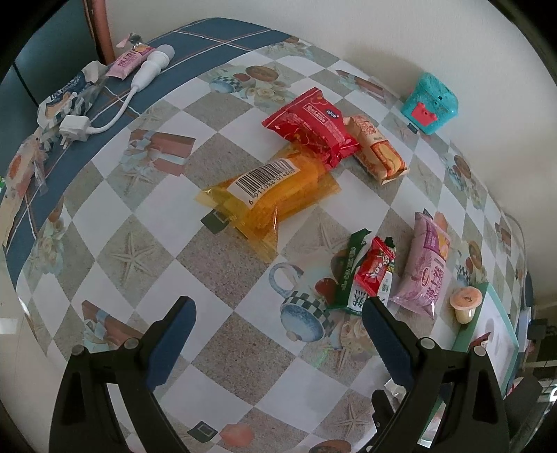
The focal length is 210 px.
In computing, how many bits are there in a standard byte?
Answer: Eight bits
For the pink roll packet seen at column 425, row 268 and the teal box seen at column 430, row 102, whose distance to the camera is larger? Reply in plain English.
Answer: Between the pink roll packet seen at column 425, row 268 and the teal box seen at column 430, row 102, the more distant from the lens is the teal box.
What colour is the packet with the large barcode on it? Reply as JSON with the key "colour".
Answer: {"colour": "orange"}
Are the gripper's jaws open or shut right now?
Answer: The gripper is open, with a wide gap between its two black jaws.
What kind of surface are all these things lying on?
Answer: They are on a table covered with a grey and white checked cloth decorated with starfish and cups.
